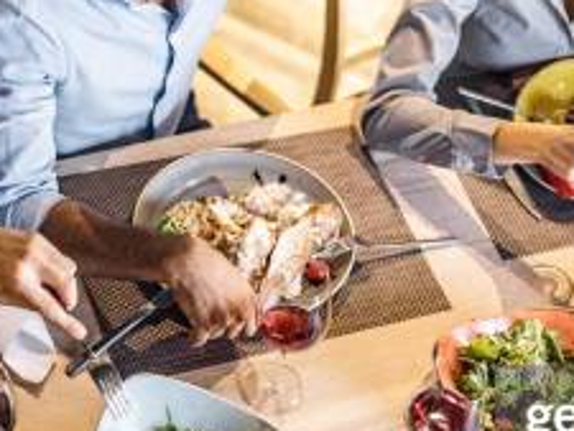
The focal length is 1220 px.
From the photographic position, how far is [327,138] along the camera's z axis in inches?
77.2

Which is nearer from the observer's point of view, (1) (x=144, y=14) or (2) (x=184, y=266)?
(2) (x=184, y=266)

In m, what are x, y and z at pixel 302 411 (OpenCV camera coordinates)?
(0.02, 0.27, 1.66)

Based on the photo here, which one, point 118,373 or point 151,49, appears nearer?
point 118,373

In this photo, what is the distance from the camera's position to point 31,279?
5.25ft

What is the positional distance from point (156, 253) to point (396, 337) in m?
0.36

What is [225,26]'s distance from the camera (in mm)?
3552

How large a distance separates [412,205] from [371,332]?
25 centimetres

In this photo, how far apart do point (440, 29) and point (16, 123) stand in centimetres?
72

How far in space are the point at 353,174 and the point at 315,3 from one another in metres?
1.82

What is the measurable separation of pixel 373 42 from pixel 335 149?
1.18m

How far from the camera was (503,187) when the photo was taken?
193 cm

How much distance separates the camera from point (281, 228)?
1.76m

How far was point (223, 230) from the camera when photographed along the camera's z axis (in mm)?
1743

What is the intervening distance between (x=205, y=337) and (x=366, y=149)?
47cm

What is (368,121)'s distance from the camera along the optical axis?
6.31 ft

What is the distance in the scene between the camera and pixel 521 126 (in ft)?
6.18

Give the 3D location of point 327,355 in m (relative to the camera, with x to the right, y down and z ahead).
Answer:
(0.06, 0.20, 1.72)

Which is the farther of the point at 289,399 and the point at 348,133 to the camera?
the point at 348,133

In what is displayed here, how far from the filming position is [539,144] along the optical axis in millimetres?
1853

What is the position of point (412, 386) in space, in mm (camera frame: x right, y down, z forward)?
(176, 240, 1693)
